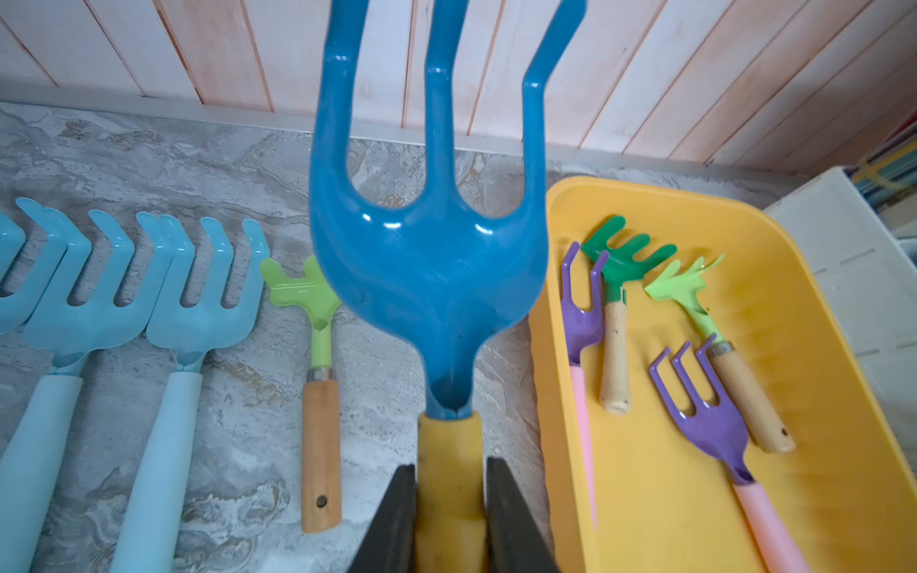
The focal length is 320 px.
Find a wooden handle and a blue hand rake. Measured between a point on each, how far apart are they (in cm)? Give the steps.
Wooden handle: pixel (320, 392), depth ≈ 20.7 cm
Blue hand rake: pixel (205, 327), depth ≈ 22.0 cm
Offset in the image plane ≈ 9.2 cm
Depth offset = 22.0 − 20.7 = 1.3 cm
Straight-line distance = √(offset in the image plane² + depth offset²) = √(9.2² + 1.3²) = 9.3 cm
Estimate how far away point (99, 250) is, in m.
0.233
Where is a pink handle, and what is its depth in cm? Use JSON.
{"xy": [778, 540], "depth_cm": 22.3}
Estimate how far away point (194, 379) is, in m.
0.201
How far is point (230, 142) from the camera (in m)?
0.286
